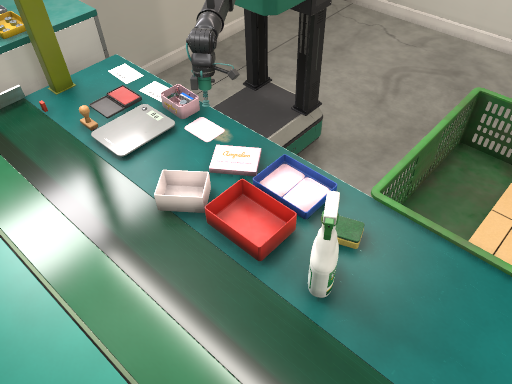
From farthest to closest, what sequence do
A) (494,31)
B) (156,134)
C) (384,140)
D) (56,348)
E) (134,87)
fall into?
1. (494,31)
2. (384,140)
3. (134,87)
4. (156,134)
5. (56,348)

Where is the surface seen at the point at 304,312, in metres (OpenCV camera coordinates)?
(0.106, 0.263, 0.974)

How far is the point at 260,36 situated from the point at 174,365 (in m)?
1.80

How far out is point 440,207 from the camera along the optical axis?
144.5 cm

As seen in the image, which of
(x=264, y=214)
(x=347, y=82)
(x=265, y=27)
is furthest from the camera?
(x=347, y=82)

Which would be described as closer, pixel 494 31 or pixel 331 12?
pixel 494 31

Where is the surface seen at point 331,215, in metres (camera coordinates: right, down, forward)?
(0.137, 0.043, 0.810)

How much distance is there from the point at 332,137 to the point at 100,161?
1534mm

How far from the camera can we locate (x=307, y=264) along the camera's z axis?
1061mm

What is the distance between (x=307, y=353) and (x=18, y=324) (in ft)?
2.04

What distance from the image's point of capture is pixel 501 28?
3.10m

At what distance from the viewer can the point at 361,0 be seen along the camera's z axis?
369.9cm

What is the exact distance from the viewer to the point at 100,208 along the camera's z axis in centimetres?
120.0

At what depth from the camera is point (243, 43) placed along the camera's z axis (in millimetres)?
3336

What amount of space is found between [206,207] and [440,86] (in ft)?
7.59

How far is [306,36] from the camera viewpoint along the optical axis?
6.577 feet

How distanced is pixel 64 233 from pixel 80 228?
0.132ft

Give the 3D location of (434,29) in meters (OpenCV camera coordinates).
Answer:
(1.361, -1.239, 3.410)

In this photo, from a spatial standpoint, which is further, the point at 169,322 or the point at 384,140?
the point at 384,140

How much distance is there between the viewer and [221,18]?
1311 millimetres

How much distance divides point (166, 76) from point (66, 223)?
81.56 inches

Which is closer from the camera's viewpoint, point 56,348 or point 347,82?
point 56,348

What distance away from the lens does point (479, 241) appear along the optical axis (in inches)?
43.91
